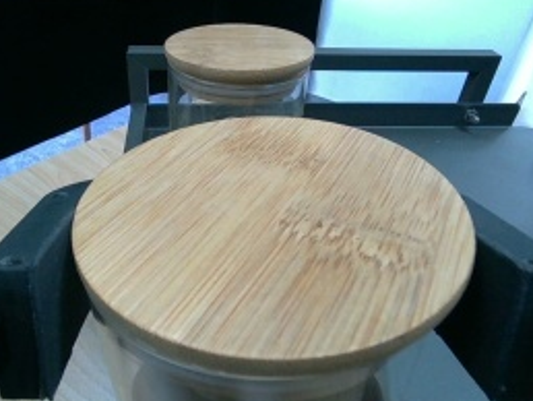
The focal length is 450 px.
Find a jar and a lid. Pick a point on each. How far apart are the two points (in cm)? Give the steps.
Jar: at (259, 393), depth: about 5.8 cm
Lid: at (273, 236), depth: about 7.1 cm
Gap across the image: about 1.9 cm
Depth gap = 7.1 - 5.8 = 1.3 cm
Straight-line distance = sqrt(gap across the image^2 + depth gap^2) = sqrt(1.9^2 + 1.3^2) = 2.3 cm
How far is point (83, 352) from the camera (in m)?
0.271
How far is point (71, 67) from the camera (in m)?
1.141
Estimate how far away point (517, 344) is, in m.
0.068
